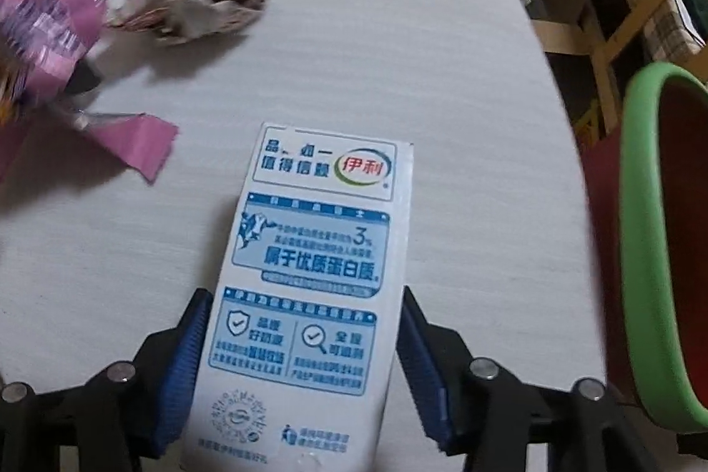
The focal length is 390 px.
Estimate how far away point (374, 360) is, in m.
0.098
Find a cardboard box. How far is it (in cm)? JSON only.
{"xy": [299, 343], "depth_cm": 9.8}
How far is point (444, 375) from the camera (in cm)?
7.9
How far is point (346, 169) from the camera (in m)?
0.116
